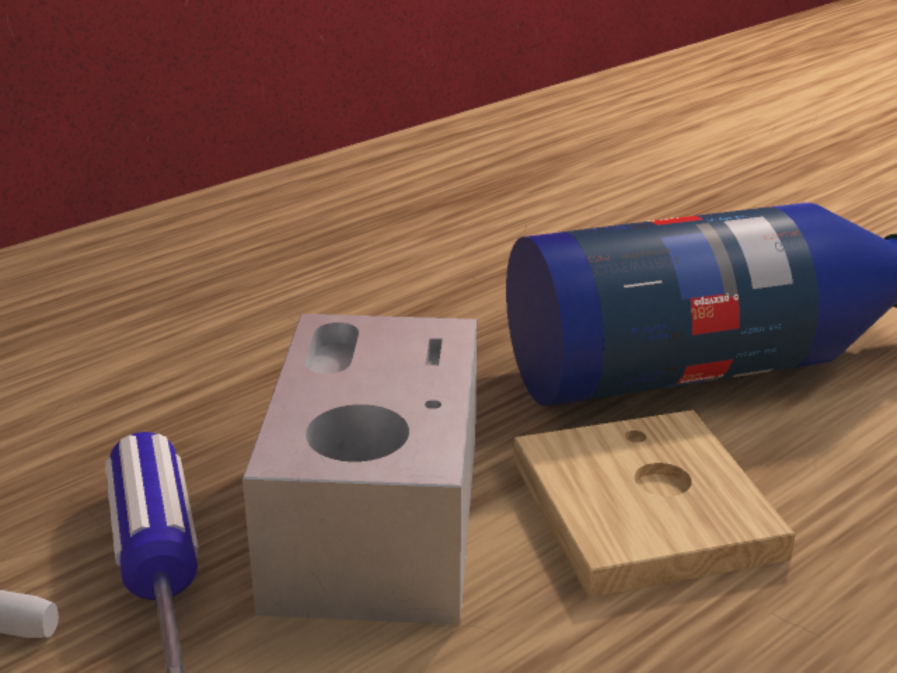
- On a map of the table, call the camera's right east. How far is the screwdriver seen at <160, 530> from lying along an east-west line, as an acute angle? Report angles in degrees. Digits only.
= 73
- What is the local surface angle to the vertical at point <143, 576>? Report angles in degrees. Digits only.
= 0
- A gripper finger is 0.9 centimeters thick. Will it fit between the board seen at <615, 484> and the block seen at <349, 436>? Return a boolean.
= true
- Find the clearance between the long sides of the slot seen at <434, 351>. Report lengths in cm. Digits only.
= 0.4
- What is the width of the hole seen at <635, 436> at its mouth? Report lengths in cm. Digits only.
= 0.8
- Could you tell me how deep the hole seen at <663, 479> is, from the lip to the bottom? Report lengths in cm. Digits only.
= 0.5
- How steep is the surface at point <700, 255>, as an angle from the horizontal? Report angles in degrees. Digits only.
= 31
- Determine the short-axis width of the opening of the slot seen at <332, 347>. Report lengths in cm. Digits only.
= 1.5
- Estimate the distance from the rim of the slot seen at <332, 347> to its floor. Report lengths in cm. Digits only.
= 0.8
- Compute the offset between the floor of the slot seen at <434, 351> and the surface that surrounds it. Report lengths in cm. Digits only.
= 0.5
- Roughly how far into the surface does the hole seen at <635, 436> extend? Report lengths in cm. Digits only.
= 0.3
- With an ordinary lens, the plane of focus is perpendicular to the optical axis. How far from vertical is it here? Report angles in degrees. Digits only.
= 29
